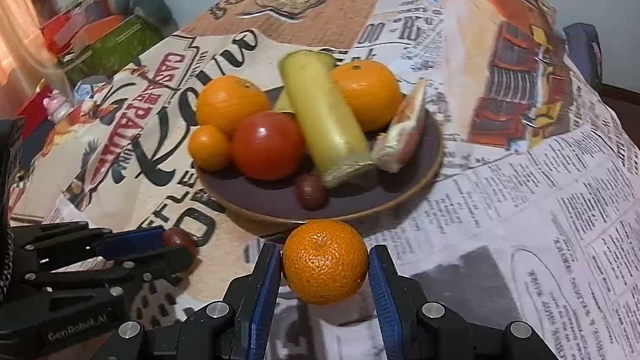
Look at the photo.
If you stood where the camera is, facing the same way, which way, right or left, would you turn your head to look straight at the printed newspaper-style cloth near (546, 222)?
Right
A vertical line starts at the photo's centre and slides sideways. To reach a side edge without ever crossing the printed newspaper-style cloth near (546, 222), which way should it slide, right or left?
Left
